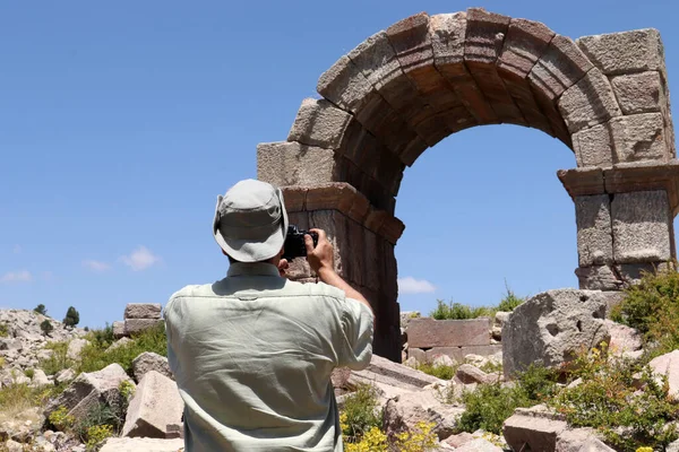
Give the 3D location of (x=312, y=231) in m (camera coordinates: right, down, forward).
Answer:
(-0.10, 0.02, 3.71)

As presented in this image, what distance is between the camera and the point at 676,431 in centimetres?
594

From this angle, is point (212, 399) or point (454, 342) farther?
point (454, 342)

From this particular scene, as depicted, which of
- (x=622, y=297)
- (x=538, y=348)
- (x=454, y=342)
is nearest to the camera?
(x=538, y=348)

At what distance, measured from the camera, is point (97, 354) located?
44.5 ft

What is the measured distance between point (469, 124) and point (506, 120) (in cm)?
53

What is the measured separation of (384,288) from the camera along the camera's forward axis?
12734mm

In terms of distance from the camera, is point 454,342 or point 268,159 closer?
point 268,159

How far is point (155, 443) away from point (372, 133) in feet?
17.9

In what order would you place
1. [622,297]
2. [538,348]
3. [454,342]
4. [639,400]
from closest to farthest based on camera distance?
[639,400], [538,348], [622,297], [454,342]

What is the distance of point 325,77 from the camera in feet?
37.0

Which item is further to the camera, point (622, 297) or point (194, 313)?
point (622, 297)

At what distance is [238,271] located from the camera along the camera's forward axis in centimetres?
326

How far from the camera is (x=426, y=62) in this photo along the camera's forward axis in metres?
11.1

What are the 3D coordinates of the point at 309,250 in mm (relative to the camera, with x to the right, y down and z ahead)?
(-108, 88, 3635)

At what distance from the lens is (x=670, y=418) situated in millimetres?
6129

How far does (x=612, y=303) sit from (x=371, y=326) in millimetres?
7055

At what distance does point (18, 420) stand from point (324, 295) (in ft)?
24.6

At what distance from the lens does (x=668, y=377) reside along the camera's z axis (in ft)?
21.0

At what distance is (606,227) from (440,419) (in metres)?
3.77

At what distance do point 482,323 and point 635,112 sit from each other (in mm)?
6298

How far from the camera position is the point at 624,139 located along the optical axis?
1016 centimetres

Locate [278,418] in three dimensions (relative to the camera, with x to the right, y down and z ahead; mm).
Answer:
(-181, 577, 3014)
